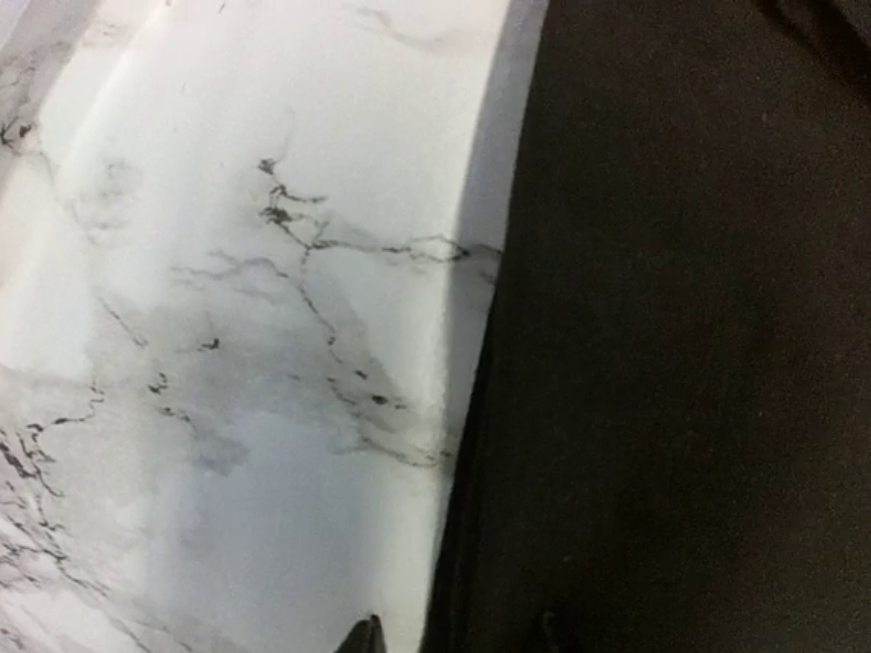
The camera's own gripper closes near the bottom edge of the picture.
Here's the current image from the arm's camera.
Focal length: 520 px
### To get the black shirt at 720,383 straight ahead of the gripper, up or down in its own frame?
up

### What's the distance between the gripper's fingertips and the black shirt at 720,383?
2.9 in

